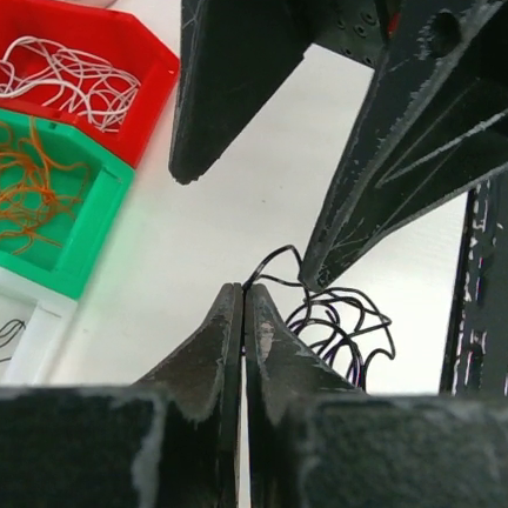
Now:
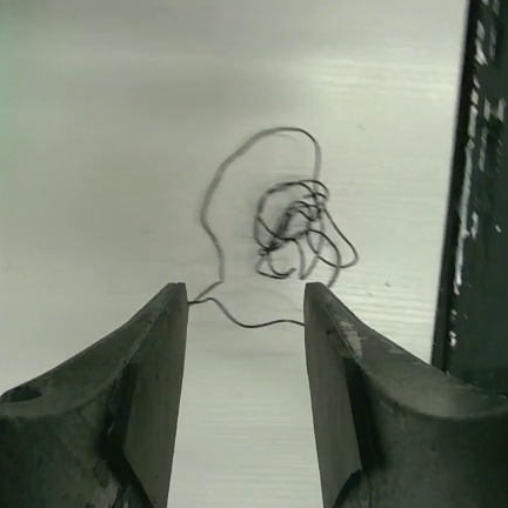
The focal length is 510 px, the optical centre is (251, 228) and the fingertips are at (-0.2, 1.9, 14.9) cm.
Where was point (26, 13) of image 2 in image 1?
[149, 217]
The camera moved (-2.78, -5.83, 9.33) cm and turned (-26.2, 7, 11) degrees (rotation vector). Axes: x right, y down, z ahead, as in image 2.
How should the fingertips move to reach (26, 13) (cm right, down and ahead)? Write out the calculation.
In image 1: (149, 217)
Lens distortion: small, but the point shifts too little to triangulate reliably
Estimated depth ~ 30.1 cm
Right of the camera ~ -13.4 cm
Down from the camera ~ -12.8 cm
From the fingertips = (right, down, depth) - fingertips = (-13.4, -12.8, 30.1) - (-0.2, 1.9, 14.9) = (-13.2, -14.7, 15.2) cm
Between the fingers? no
